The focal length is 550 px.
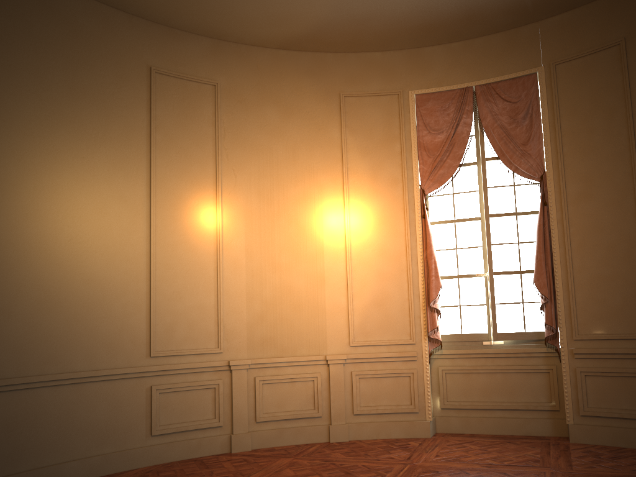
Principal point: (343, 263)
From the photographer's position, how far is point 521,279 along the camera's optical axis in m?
5.76

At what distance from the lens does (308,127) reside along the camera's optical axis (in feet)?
20.0

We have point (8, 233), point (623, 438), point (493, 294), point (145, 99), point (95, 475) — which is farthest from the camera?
point (493, 294)

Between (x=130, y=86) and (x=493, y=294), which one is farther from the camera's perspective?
(x=493, y=294)

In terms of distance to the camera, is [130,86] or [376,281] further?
[376,281]

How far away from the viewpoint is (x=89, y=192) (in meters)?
4.87

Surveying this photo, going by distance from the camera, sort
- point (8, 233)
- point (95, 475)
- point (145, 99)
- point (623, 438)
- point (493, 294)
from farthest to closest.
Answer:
point (493, 294), point (145, 99), point (623, 438), point (95, 475), point (8, 233)

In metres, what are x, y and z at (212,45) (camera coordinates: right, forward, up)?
(-1.39, 5.81, 2.30)

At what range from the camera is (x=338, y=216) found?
602 centimetres

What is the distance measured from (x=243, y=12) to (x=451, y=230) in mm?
3110

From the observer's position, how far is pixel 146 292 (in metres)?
5.14

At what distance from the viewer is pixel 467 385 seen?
5916 millimetres

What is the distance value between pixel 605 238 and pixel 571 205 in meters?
0.46

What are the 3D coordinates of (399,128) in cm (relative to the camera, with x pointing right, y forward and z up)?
(63, 613, 151)

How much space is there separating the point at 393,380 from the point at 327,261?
4.75 feet

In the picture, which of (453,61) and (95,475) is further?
(453,61)

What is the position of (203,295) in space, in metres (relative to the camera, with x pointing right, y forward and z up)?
(-1.39, 5.46, -0.32)

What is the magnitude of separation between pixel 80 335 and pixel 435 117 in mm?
4165

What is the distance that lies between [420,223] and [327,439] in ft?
8.16

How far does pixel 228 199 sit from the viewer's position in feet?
18.7

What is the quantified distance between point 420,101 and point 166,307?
137 inches

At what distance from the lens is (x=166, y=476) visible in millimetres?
4568

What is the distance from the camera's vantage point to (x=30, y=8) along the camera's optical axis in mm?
4599
